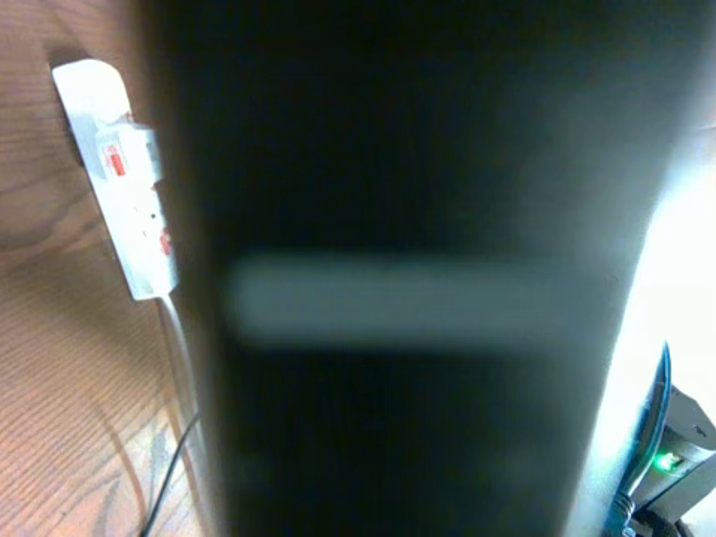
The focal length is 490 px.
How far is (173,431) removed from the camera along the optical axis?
1.540ft

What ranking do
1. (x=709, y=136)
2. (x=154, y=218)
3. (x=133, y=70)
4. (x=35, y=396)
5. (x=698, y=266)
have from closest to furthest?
(x=35, y=396), (x=154, y=218), (x=133, y=70), (x=709, y=136), (x=698, y=266)

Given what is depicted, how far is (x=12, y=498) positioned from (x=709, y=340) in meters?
0.92

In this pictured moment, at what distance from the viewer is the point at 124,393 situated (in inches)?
16.22

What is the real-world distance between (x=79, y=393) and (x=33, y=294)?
82 millimetres

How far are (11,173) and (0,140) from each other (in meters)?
0.02

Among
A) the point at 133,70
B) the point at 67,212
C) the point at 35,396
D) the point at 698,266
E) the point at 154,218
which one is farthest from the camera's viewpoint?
the point at 698,266

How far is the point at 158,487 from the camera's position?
43.5 centimetres

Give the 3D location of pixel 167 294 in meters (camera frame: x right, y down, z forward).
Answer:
(-0.188, 0.026, 0.481)

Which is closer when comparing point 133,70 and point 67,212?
point 67,212

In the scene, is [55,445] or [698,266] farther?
[698,266]

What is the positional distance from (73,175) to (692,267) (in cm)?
84.3

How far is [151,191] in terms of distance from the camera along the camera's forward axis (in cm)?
44.9

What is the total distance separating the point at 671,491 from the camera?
21.0cm

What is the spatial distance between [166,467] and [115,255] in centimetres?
20.0

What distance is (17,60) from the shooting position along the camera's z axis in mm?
352

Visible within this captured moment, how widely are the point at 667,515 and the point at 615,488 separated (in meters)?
0.04

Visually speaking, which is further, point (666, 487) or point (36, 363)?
point (36, 363)

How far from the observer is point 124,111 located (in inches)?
17.05

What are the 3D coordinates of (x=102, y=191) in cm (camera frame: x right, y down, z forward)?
(-21.7, -6.5, 41.2)

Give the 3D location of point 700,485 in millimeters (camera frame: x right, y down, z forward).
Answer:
(150, 95, 207)

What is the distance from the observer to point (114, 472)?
0.39m

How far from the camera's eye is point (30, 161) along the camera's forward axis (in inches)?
13.80
